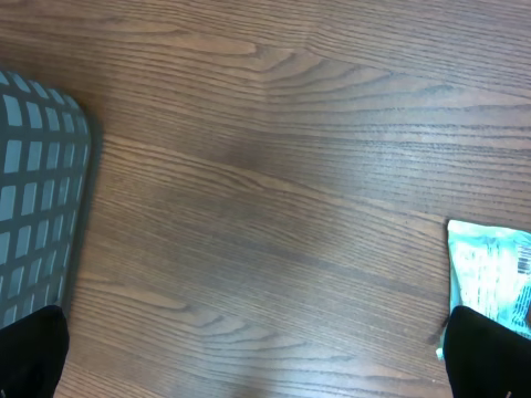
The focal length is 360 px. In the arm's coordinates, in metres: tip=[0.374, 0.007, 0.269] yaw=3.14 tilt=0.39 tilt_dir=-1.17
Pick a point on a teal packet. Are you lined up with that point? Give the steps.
Teal packet: at (499, 254)
Going straight down, the gripper lands at: (292, 207)
Offset right in the picture ≈ 0.194 m
Offset up in the picture ≈ -0.039 m
Picture right, in the arm's axes = (cos(yaw), sin(yaw)) = (cos(3.14), sin(3.14)) = (-1.000, 0.002)
Picture up, in the arm's axes = (-sin(yaw), cos(yaw)) = (-0.002, -1.000)
Move = offset right × picture right + offset up × picture up = 0.194 × (-1.000, 0.002) + (-0.039) × (-0.002, -1.000) = (-0.194, 0.039) m
Goal = tip + move = (0.374, 0.007) + (-0.194, 0.039) = (0.180, 0.046) m
Distance to move = √((-0.194)² + 0.039²) = 0.198 m
Lined up (within 0.02 m)? 0.198 ≥ 0.02, so no
